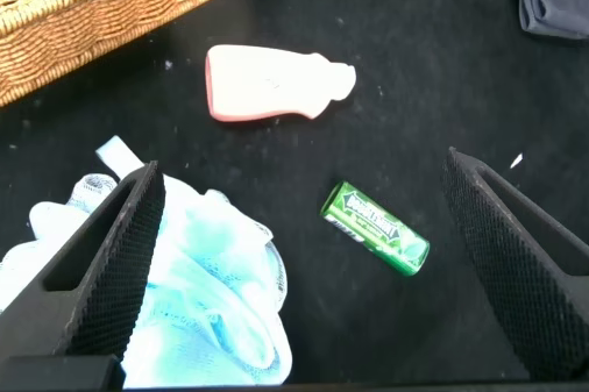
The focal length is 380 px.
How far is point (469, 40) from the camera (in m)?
0.369
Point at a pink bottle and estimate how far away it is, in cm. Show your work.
Location: (268, 83)
Edges: (280, 50), (280, 113)
Apparent span = 113 - 50 = 63 px
True span ≈ 4.6 cm
Distance = focal length × true span / apparent span = 380 × 4.6 / 63 = 27.7 cm
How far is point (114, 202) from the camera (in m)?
0.099
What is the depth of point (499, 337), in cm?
28.9
